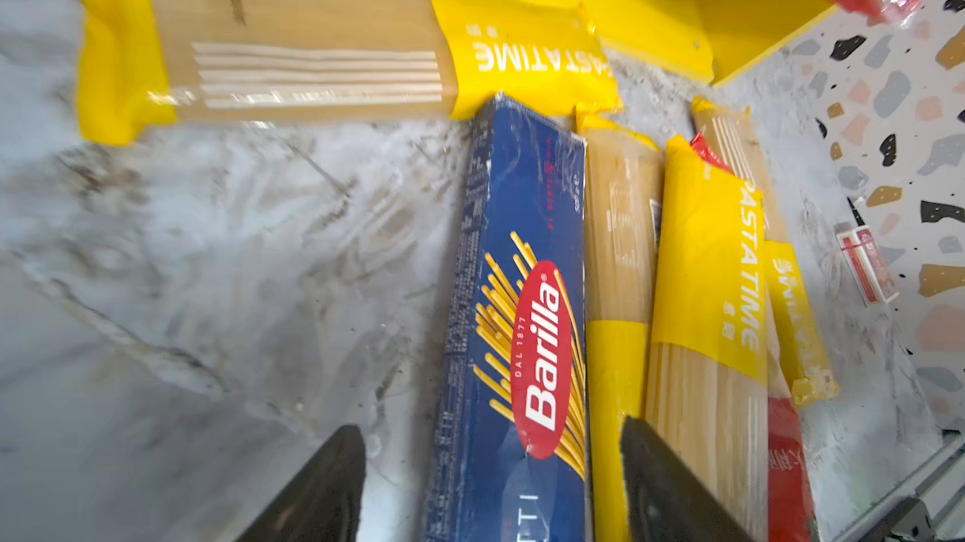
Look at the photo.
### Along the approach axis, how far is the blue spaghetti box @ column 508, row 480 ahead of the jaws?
About 4 centimetres along the axis.

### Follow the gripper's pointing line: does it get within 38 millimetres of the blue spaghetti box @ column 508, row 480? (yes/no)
no

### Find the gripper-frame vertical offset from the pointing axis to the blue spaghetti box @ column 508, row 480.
Shift 7 centimetres down.

